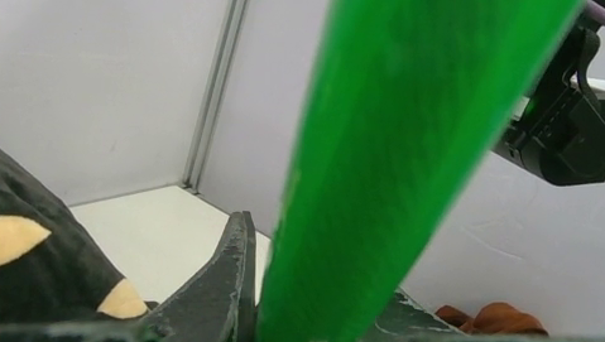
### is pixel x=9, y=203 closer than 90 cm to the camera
yes

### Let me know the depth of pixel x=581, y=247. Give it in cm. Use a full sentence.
The camera is separated from pixel x=581, y=247 by 80.5 cm.

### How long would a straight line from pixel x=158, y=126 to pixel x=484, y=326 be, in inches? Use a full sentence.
In the real scene, pixel x=158, y=126 and pixel x=484, y=326 are separated by 25.6 in, point to point.

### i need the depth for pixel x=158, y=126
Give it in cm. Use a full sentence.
Measured from the camera, pixel x=158, y=126 is 100.6 cm away.

